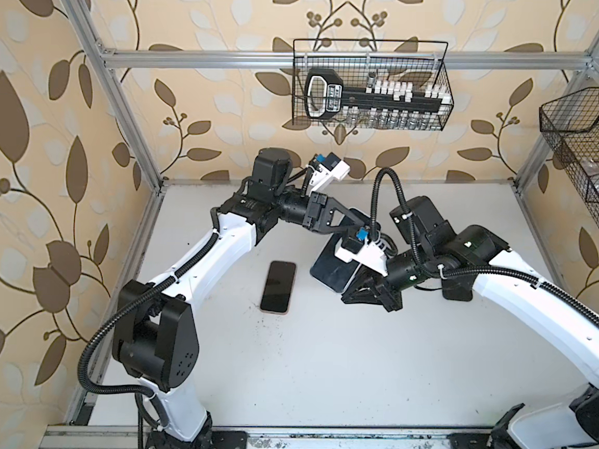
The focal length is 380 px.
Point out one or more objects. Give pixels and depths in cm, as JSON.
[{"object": "phone in pink case", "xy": [277, 293], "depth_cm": 96.9}, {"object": "black tool in basket", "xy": [326, 97], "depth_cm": 85.3}]
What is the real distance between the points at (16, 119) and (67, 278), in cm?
33.8
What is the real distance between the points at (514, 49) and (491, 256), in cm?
64.9
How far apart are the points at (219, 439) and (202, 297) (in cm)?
42.2
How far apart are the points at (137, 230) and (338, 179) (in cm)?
75.6
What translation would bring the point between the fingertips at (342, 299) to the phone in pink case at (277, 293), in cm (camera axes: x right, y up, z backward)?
-14.5, -4.0, -27.5
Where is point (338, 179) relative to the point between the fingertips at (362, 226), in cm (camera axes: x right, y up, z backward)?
-4.3, 8.6, -1.6
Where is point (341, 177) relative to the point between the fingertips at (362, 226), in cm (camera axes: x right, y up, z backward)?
-3.7, 8.9, -1.7
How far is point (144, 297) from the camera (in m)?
0.454
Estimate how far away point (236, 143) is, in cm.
114.6
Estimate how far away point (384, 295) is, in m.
0.609
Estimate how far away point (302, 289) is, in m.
0.993
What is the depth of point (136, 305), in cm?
47.0
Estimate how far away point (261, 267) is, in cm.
102.6
